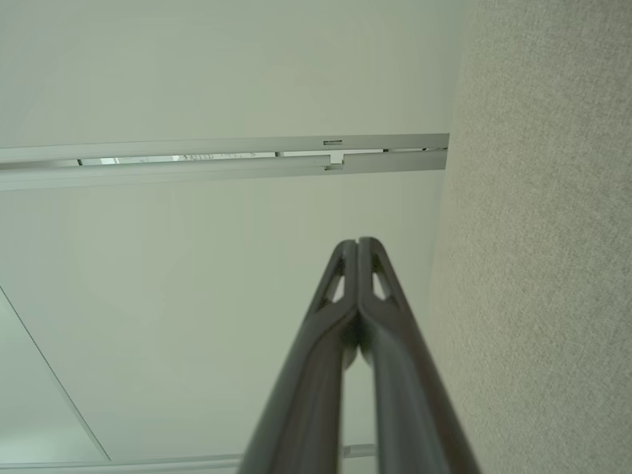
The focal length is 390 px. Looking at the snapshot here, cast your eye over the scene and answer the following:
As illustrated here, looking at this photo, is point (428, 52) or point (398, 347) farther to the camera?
point (428, 52)

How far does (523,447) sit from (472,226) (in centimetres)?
16.6

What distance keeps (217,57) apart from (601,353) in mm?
667

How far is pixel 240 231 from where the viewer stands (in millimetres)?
838

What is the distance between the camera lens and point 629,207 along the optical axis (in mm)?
155

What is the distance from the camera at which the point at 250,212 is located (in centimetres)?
81.6

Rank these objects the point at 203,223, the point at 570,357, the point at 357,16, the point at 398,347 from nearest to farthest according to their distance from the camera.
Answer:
the point at 398,347
the point at 570,357
the point at 357,16
the point at 203,223

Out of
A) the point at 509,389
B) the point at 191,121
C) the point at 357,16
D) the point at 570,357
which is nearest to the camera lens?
the point at 570,357

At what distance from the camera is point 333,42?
2.104ft

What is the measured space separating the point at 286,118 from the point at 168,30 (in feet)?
0.762

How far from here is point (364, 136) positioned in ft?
2.400

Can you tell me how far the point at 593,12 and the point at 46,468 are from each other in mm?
1670

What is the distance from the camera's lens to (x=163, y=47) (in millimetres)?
649

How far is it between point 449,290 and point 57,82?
71.3cm

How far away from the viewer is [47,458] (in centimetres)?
124.0

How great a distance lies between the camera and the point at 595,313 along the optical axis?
7.10 inches

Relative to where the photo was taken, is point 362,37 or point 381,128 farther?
point 381,128

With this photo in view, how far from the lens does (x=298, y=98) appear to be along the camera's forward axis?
69.4 cm

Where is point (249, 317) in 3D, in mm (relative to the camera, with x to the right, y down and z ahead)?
(-156, 192, 966)

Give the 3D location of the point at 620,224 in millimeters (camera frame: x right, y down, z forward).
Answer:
(133, -5, 161)

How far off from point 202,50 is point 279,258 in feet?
1.431

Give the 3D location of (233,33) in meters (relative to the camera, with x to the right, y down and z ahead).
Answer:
(-0.134, -0.332, 0.636)
